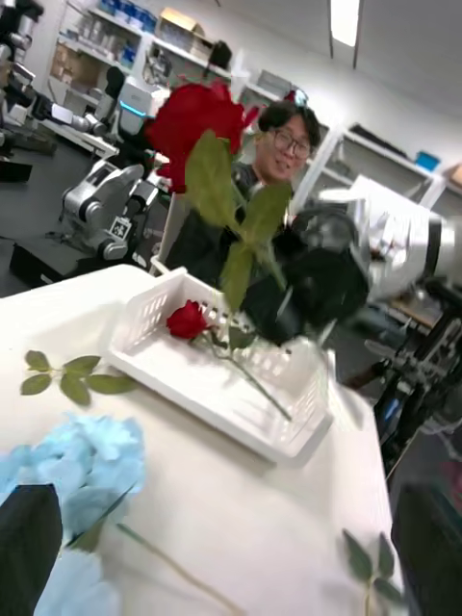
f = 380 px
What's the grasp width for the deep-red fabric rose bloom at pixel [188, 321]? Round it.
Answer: I'd say 7 cm.
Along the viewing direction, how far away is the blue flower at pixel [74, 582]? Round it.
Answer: Looks like 23 cm.
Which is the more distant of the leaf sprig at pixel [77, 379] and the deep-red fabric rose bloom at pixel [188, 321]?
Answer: I'd go with the deep-red fabric rose bloom.
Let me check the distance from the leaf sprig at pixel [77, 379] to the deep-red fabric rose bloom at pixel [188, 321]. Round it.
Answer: It's about 25 cm.
